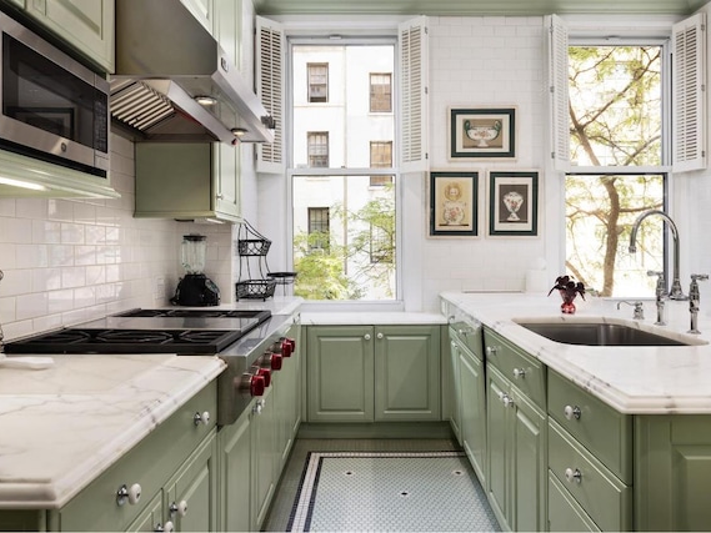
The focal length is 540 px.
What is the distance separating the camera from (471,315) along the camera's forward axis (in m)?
2.79

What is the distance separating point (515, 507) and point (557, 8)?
3505 mm

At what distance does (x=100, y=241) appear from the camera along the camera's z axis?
2261 mm

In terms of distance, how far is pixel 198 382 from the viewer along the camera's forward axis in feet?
4.32

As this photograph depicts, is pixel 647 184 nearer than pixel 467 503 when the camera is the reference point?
No

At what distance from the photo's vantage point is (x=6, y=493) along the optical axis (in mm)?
722

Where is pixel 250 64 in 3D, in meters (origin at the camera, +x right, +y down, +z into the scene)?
(-0.74, -1.43, 3.77)

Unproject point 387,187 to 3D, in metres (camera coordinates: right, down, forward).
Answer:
(0.25, -0.61, 4.19)

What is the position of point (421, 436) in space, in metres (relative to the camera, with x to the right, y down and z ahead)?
(0.45, 1.15, 3.63)

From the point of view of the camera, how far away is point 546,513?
1737mm

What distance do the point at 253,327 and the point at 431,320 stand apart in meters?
1.71

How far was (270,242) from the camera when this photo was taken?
3.62 m

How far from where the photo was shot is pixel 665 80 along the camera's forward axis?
4.13 meters

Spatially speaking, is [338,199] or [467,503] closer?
[467,503]

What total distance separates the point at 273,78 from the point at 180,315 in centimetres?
217

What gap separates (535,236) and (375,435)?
73.7 inches

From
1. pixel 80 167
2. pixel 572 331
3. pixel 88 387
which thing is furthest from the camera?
pixel 572 331

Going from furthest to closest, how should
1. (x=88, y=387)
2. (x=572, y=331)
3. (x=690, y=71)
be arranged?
(x=690, y=71) → (x=572, y=331) → (x=88, y=387)

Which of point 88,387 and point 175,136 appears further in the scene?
point 175,136

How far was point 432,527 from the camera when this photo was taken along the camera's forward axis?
2495 millimetres

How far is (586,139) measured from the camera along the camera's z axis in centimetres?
411

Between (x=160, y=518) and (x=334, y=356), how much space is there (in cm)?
239

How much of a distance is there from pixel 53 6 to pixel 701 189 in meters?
4.15
